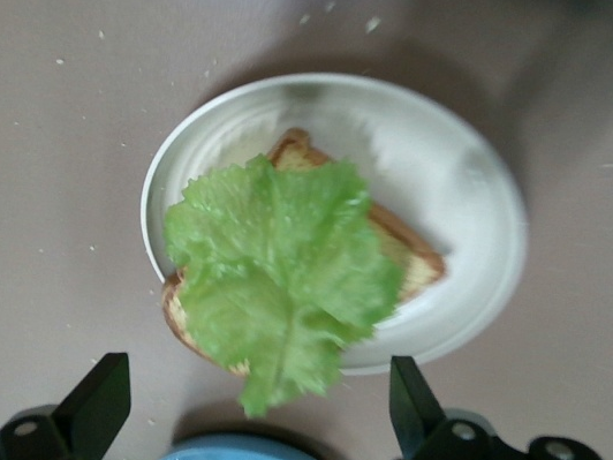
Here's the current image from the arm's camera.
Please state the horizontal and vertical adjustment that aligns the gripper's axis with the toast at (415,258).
right: 7.7 centimeters / up: 2.1 centimeters
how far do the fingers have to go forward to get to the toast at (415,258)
roughly 7.7 centimeters
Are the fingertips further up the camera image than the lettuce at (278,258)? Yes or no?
no
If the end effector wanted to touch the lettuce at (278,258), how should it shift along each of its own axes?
right: 0.4 centimeters / up: 3.0 centimeters / forward: 4.1 centimeters
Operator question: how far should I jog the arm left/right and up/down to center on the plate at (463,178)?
right: 9.6 centimeters / up: 6.5 centimeters
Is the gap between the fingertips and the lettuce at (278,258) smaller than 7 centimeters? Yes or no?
yes
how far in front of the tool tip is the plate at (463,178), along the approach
roughly 6.5 centimeters
